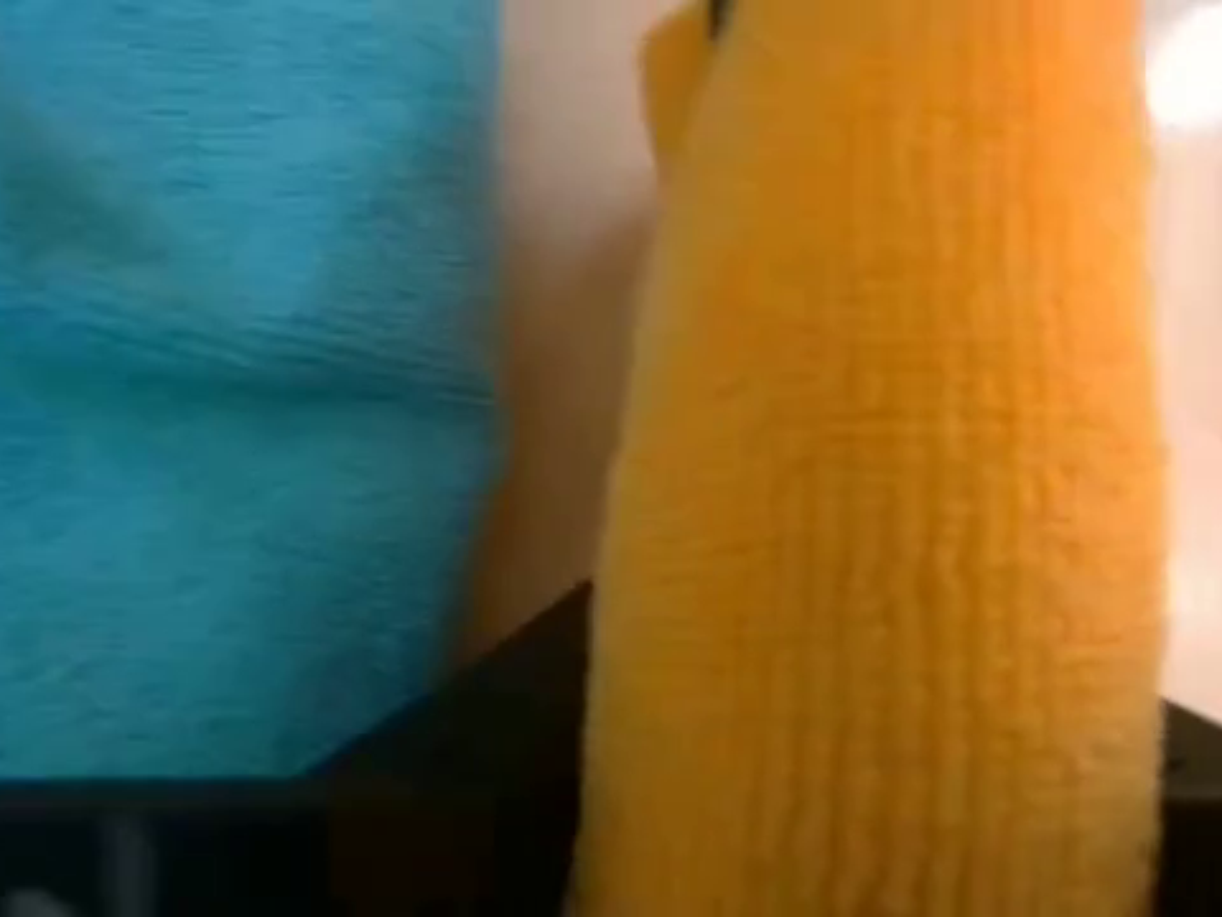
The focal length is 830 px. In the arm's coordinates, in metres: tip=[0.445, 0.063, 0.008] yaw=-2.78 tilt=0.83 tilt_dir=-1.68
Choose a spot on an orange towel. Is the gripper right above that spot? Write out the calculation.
Orange towel: pixel (874, 739)
Going straight down, the gripper lands at: (773, 604)
Offset right in the picture ~ -0.020 m, ignoring height (the point only appears right of the landing spot because of the viewpoint)
Offset up in the picture ~ -0.019 m
Picture right, in the arm's axes = (cos(yaw), sin(yaw)) = (cos(-2.78), sin(-2.78)) = (-0.935, -0.354)
Picture up, in the arm's axes = (-sin(yaw), cos(yaw)) = (0.354, -0.935)
Move = offset right * picture right + offset up * picture up = -0.020 * (-0.935, -0.354) + (-0.019) * (0.354, -0.935) = (0.012, 0.025) m
Goal = tip + move = (0.445, 0.063) + (0.012, 0.025) = (0.457, 0.088) m
Length of the move = sqrt(0.012**2 + 0.025**2) = 0.028 m
Lined up (within 0.02 m)? 0.028 >= 0.02, so no
